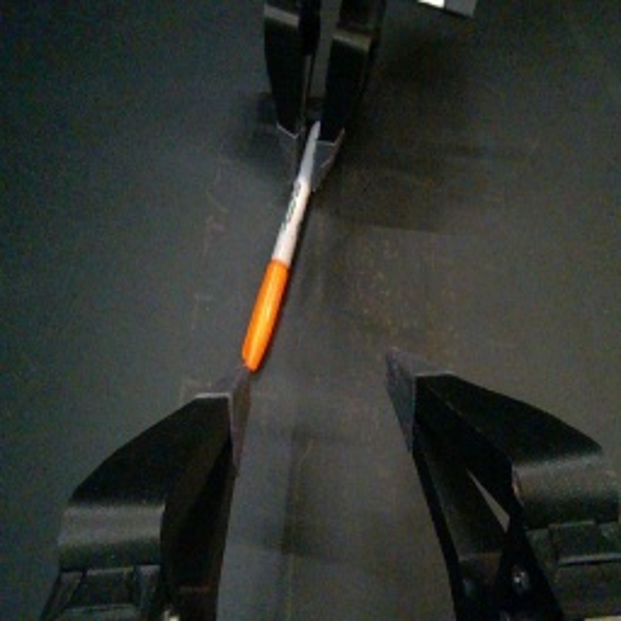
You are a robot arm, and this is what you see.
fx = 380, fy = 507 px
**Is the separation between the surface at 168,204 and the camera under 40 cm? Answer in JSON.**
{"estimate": true}

